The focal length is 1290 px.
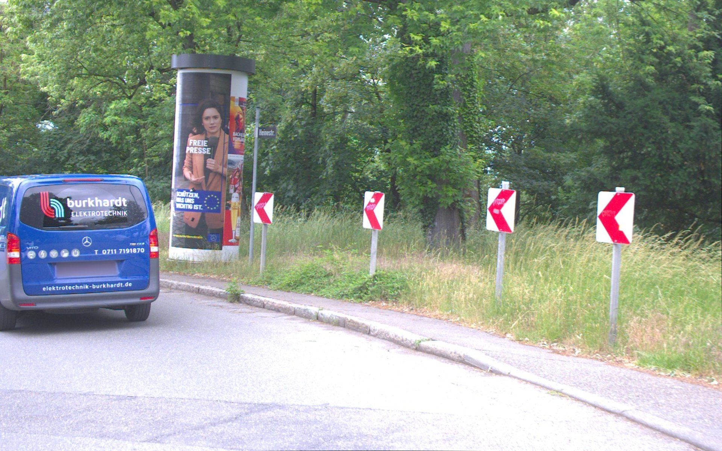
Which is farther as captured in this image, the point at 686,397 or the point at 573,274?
the point at 573,274

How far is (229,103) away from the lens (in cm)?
2453

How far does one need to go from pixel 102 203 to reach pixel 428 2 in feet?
25.1

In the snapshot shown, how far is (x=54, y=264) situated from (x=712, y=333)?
7.26 metres

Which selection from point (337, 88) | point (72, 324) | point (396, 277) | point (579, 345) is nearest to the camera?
point (579, 345)

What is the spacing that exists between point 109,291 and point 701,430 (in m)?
8.04

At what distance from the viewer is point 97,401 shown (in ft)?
33.5

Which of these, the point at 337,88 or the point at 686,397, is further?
the point at 337,88

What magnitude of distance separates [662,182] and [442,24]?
408cm

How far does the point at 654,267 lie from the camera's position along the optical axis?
43.6 ft

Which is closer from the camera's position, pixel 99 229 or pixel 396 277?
pixel 99 229

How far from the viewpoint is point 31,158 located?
161 feet

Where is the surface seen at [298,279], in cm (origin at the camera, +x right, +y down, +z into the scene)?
(-91, 88, 1943)

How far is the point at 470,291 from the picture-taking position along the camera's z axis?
15968mm

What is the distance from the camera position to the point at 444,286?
16336 millimetres

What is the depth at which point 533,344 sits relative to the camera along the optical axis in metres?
13.3

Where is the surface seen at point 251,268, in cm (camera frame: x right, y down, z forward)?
(-187, 83, 2248)

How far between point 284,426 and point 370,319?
19.0 feet

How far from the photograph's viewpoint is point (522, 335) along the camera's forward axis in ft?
45.6

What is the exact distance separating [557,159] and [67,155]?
68.7ft

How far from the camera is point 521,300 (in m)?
14.3

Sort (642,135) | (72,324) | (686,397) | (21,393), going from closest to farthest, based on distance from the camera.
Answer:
(686,397)
(21,393)
(72,324)
(642,135)

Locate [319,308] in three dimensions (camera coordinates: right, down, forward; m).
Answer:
(-0.49, 1.07, 15.84)
